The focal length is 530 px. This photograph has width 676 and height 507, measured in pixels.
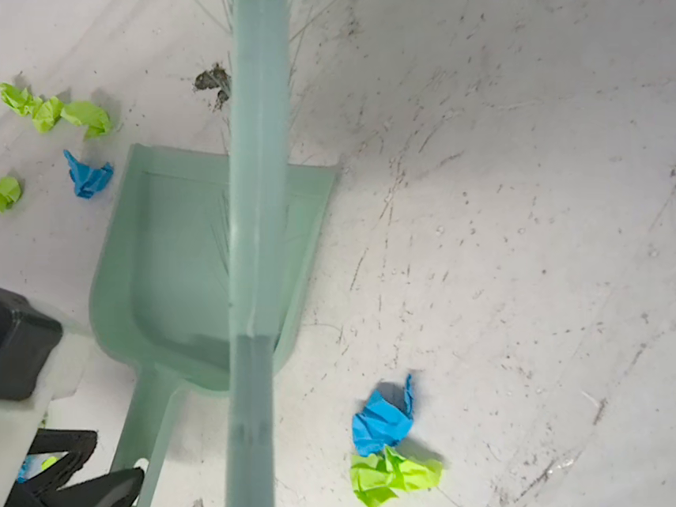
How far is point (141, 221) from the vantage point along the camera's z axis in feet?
1.103

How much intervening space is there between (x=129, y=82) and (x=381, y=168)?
19.2cm

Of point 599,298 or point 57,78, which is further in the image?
point 57,78

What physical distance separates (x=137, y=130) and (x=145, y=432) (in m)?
0.184

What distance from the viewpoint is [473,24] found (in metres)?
0.274

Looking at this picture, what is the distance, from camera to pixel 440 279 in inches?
10.58

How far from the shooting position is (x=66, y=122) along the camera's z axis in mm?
372

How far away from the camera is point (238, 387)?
0.088 metres

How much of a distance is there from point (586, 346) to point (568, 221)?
5.0 centimetres

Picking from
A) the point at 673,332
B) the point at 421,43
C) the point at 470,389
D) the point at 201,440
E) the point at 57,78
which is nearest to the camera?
the point at 673,332

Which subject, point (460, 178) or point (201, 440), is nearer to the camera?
point (460, 178)

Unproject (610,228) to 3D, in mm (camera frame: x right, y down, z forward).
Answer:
(110, -9, 247)

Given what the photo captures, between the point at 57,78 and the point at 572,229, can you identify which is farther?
the point at 57,78

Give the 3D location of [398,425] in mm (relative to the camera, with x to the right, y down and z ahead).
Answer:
(26, 76, 261)

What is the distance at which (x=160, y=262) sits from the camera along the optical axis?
0.327 meters

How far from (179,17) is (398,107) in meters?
0.163

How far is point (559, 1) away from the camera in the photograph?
26.1cm

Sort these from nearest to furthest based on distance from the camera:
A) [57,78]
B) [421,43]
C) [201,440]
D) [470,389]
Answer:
[470,389], [421,43], [201,440], [57,78]

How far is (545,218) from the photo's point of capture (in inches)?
10.06

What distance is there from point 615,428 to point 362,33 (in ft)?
0.686

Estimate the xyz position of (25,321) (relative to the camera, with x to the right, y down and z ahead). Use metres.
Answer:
(-0.108, 0.022, 0.169)

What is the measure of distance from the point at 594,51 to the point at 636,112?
31mm

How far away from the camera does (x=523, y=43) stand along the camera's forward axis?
26.5 cm
